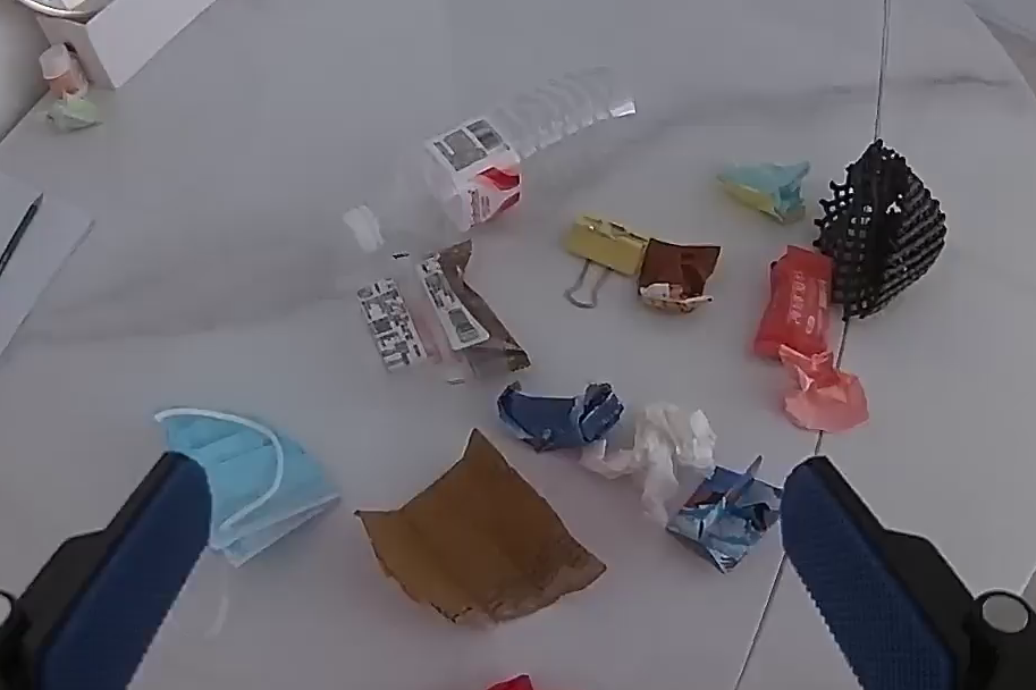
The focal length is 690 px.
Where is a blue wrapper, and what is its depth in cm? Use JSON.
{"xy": [578, 421], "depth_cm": 38.6}
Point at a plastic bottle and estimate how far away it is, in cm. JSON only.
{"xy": [464, 175], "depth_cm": 44.4}
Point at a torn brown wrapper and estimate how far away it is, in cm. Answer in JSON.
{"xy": [478, 544], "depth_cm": 37.1}
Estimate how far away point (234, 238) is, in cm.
49.7
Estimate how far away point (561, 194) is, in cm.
50.5
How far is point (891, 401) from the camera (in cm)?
40.5
